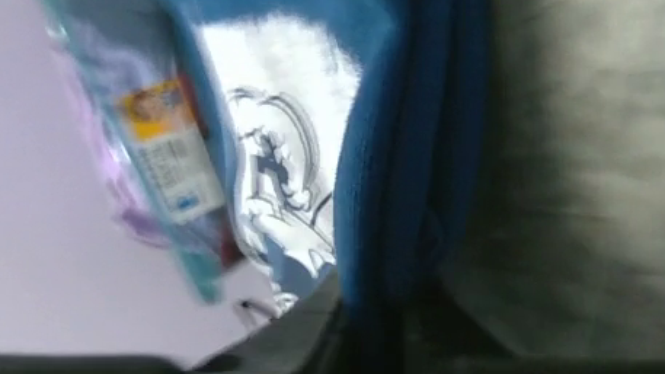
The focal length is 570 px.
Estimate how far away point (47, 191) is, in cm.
67.1
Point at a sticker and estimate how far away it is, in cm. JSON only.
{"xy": [173, 160], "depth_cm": 49.4}
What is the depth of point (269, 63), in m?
0.150
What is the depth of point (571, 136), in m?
0.089
